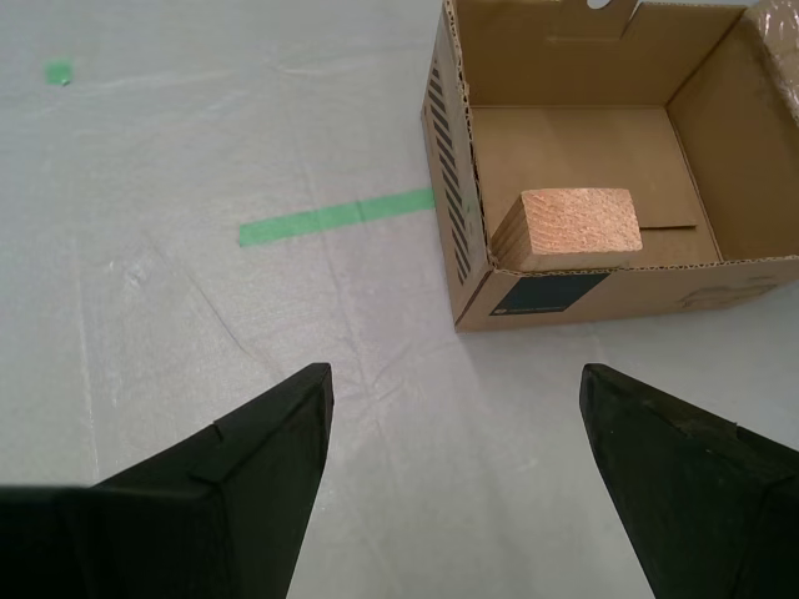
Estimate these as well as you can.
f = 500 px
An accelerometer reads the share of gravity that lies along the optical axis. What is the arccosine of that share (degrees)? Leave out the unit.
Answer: 22
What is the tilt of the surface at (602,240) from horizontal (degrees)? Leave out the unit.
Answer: 6
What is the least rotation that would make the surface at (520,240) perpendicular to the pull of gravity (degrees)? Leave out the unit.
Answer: 88
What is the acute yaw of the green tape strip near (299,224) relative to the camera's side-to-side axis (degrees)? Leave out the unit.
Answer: 17
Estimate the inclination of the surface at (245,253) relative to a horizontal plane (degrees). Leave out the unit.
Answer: 0
